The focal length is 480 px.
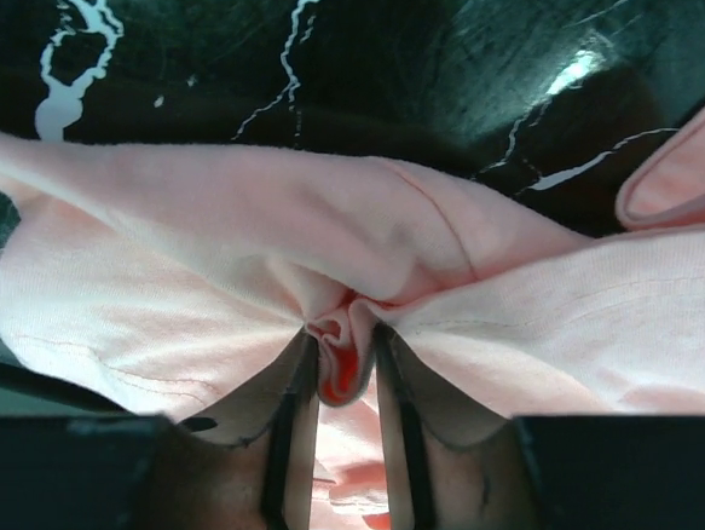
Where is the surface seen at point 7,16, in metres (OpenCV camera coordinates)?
(-0.068, -0.049, 0.093)

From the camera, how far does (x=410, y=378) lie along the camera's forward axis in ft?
0.326

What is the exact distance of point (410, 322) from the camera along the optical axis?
12.3cm

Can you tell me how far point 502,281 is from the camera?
111mm

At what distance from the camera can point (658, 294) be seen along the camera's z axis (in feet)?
0.362

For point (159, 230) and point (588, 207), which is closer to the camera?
point (159, 230)

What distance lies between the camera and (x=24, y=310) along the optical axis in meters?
0.127

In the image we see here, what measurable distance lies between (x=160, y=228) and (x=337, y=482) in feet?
0.458

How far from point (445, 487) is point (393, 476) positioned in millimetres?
66

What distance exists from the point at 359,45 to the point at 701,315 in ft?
0.337

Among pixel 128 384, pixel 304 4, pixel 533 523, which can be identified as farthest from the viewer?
pixel 128 384

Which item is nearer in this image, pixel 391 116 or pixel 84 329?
pixel 391 116

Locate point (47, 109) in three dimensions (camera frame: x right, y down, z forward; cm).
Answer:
(-6.8, -3.5, 10.5)

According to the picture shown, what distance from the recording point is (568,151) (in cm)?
11.4

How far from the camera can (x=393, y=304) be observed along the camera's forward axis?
0.121 meters

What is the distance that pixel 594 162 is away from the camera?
0.381ft

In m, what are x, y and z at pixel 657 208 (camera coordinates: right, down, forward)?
(0.078, -0.014, 0.120)

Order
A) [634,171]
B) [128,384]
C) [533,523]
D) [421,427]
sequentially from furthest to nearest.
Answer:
[128,384] → [634,171] → [421,427] → [533,523]

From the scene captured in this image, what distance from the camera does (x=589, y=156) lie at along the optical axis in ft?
0.377

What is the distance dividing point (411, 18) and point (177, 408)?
0.142m

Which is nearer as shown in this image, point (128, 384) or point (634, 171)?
point (634, 171)

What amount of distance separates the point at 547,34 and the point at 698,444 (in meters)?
0.089
